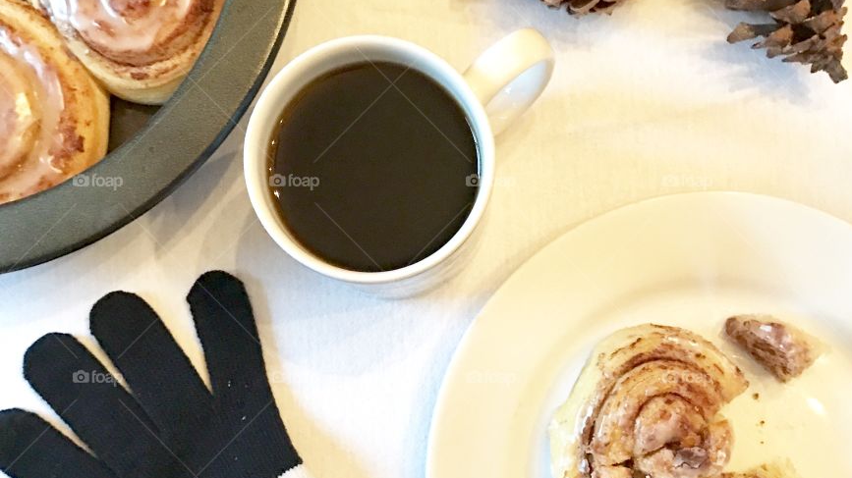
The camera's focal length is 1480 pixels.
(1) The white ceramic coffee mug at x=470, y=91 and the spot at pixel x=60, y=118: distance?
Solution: They're about 16.3 centimeters apart.
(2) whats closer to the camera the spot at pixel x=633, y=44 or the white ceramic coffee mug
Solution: Should be the white ceramic coffee mug.
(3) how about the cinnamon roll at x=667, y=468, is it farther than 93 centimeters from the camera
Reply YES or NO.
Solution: NO
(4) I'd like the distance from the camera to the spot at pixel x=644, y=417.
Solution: About 56.7 centimeters from the camera.
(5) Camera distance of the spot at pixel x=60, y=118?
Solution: Maybe 57.5 centimeters.
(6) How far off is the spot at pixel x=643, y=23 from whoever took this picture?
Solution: The spot at pixel x=643, y=23 sits about 62.3 centimeters away.
